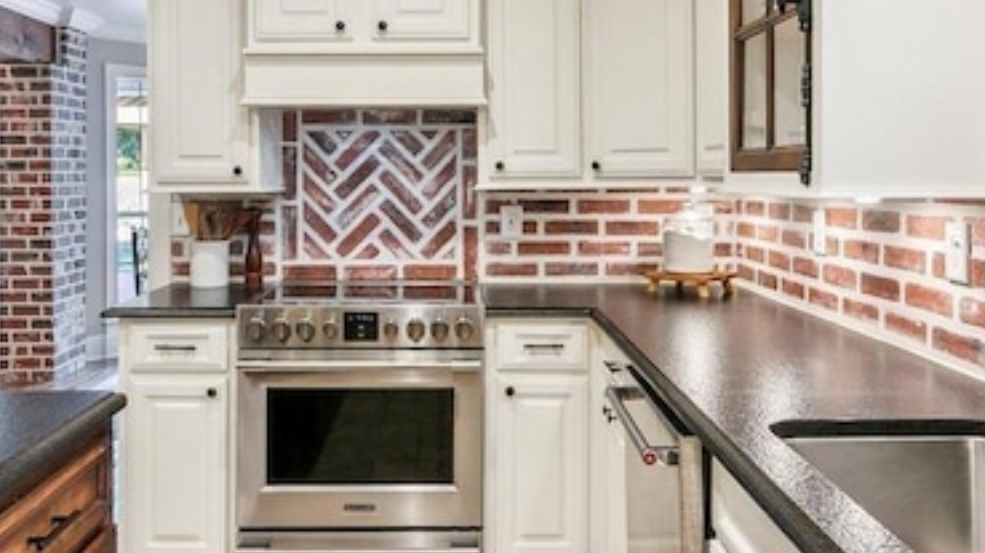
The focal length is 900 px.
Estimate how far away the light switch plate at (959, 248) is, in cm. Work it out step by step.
Opposite edges: (958, 221), (957, 283)
True span ≈ 12.4 cm
Span in the image = √((958 − 957)² + (283 − 221)²) = 62 px
Depth = focal length × true span / span in the image = 900 × 12.4 / 62 = 180.0 cm
